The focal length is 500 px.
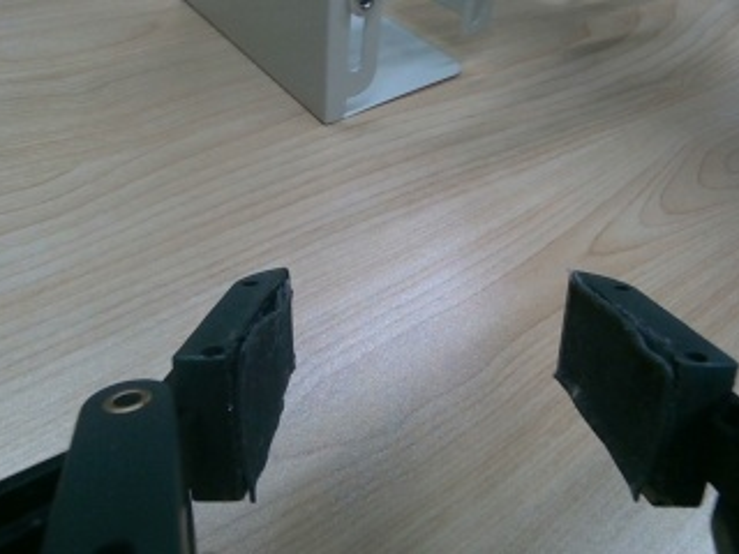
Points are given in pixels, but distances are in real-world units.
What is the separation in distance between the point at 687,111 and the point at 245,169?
0.22m

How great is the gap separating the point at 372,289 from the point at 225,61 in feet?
0.48

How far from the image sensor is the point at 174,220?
0.17 m

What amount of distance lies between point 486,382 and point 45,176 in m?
0.17

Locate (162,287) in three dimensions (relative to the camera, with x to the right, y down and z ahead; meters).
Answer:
(-0.062, 0.003, 0.152)

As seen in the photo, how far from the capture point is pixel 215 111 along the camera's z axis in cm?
20.9

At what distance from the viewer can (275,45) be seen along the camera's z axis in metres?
0.22

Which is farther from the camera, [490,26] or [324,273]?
[490,26]

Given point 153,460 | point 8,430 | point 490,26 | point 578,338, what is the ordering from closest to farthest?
point 153,460, point 578,338, point 8,430, point 490,26

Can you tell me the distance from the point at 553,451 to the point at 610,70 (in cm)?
22.2

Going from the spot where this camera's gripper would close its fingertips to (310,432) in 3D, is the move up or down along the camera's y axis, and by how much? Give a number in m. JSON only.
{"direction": "down", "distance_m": 0.032}

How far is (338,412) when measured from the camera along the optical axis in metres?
0.13

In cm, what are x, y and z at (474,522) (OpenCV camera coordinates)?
(2.5, 5.8, 11.7)

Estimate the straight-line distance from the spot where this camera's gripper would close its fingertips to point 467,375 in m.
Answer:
0.04

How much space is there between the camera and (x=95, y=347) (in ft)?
0.45

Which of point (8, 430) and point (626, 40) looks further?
point (626, 40)

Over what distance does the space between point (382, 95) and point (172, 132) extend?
0.09 metres

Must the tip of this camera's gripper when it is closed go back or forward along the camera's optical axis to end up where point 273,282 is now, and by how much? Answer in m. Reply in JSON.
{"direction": "back", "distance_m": 0.019}

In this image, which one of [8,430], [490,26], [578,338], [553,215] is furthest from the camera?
[490,26]

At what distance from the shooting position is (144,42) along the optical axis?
0.785ft

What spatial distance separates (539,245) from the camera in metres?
0.18

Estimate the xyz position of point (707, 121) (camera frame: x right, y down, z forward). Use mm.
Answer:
(167, -77, 242)

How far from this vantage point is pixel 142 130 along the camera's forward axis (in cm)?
19.8

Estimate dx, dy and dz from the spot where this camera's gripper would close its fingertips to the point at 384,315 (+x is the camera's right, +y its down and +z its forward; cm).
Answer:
(-0.7, 0.4, 3.9)

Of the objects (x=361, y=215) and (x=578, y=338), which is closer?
(x=578, y=338)

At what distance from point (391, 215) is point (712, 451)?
0.13m

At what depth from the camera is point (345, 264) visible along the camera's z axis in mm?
163
